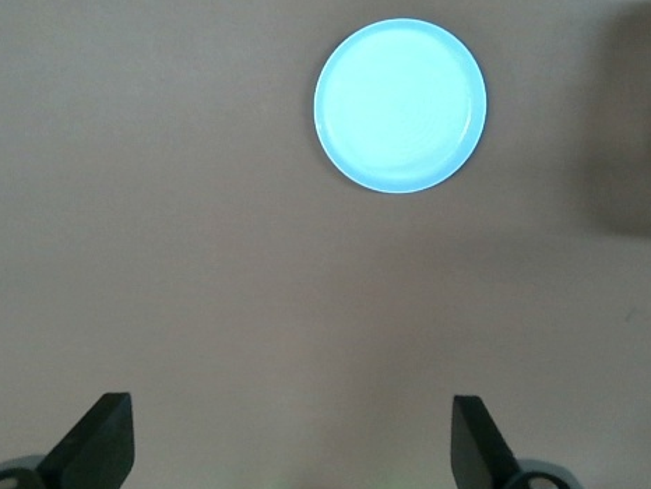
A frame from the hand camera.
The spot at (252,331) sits 67.2 cm from the camera.
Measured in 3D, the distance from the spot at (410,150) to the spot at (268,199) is 17.0 cm.
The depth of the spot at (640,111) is 58.2 cm.
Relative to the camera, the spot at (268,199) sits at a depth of 62.7 cm.
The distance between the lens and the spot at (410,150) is 59.7 cm.
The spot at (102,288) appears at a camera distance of 66.5 cm.
